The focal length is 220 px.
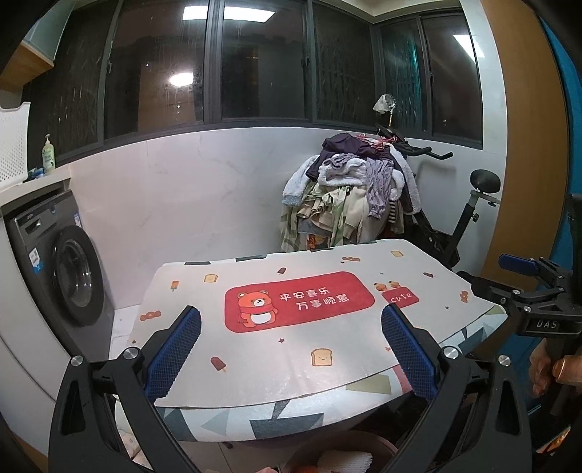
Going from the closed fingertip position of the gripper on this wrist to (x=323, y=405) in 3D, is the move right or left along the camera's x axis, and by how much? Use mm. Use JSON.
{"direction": "right", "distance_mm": 57}

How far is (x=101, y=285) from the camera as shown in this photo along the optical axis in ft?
2.91

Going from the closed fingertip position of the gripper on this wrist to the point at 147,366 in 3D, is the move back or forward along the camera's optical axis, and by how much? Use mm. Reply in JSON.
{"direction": "back", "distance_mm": 68}

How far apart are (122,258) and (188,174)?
651 millimetres

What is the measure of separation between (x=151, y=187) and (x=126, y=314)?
2.785 ft

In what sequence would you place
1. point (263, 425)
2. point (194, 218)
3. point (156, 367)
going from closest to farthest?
point (156, 367), point (263, 425), point (194, 218)

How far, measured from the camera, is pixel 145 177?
100.4 centimetres

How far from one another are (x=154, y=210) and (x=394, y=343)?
1306mm

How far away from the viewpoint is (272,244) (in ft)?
5.01

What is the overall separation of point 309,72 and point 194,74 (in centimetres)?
83.9

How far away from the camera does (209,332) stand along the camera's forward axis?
17.91 inches

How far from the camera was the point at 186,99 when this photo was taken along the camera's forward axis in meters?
1.09

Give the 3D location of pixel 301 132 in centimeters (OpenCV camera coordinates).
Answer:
(8.1, -71.2, 134.5)

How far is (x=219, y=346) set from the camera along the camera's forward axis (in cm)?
41.7

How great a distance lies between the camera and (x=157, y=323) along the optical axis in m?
0.46

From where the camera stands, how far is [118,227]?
1010mm

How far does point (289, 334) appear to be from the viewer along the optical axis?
0.46m

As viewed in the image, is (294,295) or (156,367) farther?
(294,295)

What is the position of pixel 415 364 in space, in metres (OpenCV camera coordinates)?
(0.053, 0.051, 0.072)

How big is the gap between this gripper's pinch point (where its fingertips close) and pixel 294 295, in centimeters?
46.5

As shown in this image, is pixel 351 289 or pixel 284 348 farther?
pixel 351 289

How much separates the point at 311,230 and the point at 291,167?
47.7cm

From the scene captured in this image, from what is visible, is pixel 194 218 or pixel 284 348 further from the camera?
pixel 194 218

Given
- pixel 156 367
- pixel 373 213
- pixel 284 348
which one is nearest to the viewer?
pixel 156 367

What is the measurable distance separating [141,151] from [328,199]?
1.03m

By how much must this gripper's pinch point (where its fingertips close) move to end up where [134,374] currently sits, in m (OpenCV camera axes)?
(-0.054, 0.012, -0.076)

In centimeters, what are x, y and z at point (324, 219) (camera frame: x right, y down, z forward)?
(17.6, -11.2, 111.1)
